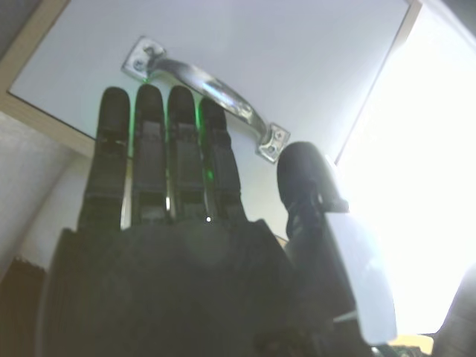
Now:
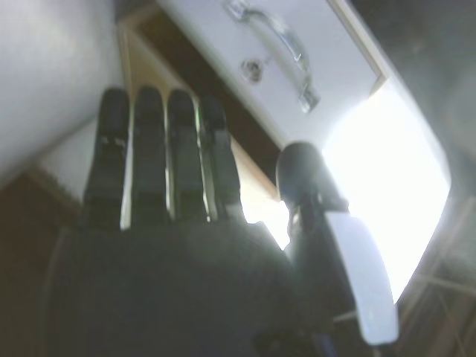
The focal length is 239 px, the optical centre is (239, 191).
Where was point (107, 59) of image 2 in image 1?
[14, 135]
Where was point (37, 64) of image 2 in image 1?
out of view
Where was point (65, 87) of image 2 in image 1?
out of view
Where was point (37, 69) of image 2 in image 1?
out of view
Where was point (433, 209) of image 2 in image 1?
out of view
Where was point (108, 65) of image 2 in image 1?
[24, 138]
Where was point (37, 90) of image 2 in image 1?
out of view
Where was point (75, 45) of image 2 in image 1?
out of view
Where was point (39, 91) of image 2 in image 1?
out of view
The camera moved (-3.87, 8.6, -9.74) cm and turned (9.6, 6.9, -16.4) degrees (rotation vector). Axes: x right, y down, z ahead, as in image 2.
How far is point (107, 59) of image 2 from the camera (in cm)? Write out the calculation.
Match in image 1: (14, 135)
Lens distortion: too large to triangulate
Depth ≈ 27.5 cm
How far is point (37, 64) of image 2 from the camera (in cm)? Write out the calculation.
Match in image 1: out of view, so can't triangulate
Depth ≈ 20.2 cm
